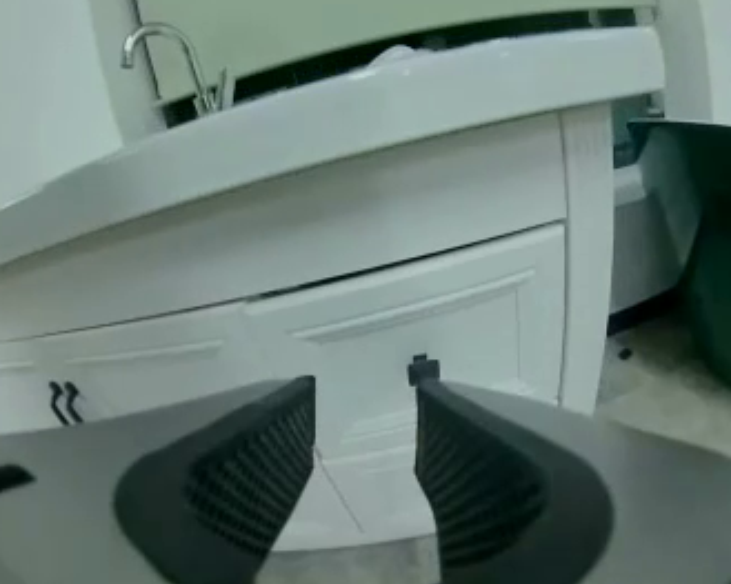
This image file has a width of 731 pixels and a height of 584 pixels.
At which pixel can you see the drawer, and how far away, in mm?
(425,314), 301 mm

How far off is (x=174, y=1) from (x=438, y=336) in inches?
40.75

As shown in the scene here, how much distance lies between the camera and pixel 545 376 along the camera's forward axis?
0.358 metres

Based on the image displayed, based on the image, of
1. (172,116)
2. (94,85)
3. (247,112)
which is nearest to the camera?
(247,112)

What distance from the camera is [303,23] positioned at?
26.34 inches

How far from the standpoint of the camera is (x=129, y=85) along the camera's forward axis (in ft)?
2.104

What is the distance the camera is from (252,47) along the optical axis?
69.4 cm

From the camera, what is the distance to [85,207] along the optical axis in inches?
7.98

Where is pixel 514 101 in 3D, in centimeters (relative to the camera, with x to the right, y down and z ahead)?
(9.7, -11.8, 18.0)

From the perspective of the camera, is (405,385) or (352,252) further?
(405,385)

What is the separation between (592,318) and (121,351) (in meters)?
0.494

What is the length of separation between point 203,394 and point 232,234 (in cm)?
19.4

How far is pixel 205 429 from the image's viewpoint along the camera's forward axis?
76 mm

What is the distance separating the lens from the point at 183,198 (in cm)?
20.5

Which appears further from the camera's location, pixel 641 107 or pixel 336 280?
pixel 641 107

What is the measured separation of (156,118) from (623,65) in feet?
3.358

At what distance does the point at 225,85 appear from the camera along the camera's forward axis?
1.604 feet

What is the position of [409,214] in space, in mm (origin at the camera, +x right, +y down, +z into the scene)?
(35, -60, 256)
